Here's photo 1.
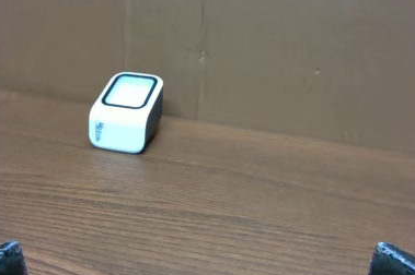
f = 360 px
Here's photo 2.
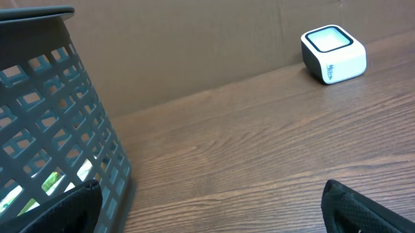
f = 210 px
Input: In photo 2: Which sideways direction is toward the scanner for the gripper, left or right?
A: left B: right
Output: B: right
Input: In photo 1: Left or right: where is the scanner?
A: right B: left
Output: B: left
